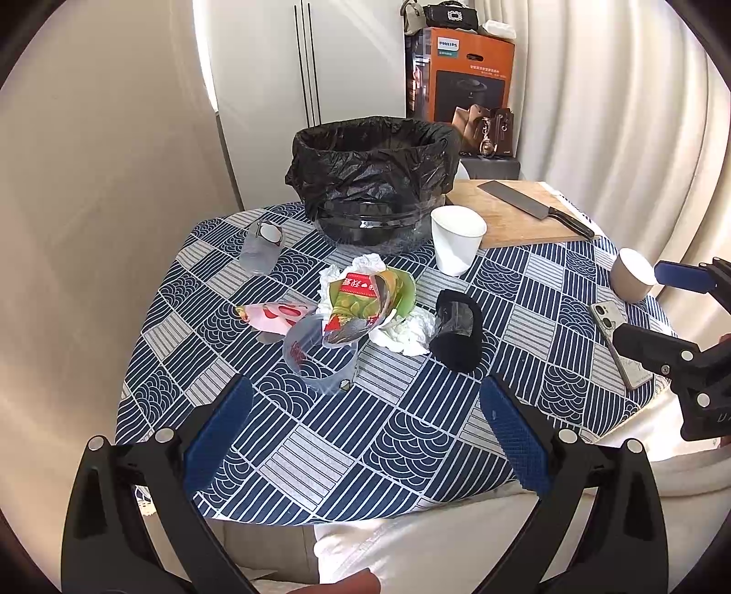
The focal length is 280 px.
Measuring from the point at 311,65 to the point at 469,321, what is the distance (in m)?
1.427

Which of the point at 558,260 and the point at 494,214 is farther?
the point at 494,214

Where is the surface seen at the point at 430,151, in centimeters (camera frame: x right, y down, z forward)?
(8.4, -18.7, 31.9)

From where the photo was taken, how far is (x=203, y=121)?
969mm

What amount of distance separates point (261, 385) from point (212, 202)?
44.28 inches

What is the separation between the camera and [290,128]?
1260 mm

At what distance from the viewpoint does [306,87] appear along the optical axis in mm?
1109

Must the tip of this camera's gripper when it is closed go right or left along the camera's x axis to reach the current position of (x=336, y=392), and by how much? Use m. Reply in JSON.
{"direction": "left", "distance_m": 0.031}

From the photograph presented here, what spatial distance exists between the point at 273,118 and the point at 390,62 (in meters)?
0.676

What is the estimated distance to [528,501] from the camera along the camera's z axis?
190mm

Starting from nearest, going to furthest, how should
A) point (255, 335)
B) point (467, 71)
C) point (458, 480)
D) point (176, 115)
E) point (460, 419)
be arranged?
point (458, 480), point (460, 419), point (255, 335), point (176, 115), point (467, 71)

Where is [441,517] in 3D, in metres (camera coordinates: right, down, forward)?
(0.072, 0.207, 0.197)

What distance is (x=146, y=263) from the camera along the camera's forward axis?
62.0 centimetres

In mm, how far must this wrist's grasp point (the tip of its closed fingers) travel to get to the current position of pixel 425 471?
186

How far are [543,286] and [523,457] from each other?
0.416 metres

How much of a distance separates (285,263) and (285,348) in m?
0.210

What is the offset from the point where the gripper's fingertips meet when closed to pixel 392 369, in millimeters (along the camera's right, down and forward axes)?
(32, 50, 192)

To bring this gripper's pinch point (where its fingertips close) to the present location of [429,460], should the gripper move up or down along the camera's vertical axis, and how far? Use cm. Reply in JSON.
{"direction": "down", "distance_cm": 13.1}

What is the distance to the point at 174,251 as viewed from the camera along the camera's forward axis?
78.2 centimetres

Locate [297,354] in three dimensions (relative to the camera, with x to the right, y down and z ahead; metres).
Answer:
(-0.079, 0.067, 0.322)

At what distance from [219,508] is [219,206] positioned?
131.9 centimetres

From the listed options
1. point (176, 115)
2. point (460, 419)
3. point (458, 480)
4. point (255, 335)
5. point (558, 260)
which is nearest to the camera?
point (458, 480)

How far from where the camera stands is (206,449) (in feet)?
0.222

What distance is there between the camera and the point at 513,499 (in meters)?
0.196

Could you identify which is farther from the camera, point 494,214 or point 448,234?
point 494,214

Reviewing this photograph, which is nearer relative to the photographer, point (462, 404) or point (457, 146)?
point (462, 404)

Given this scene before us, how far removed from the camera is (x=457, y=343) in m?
0.273
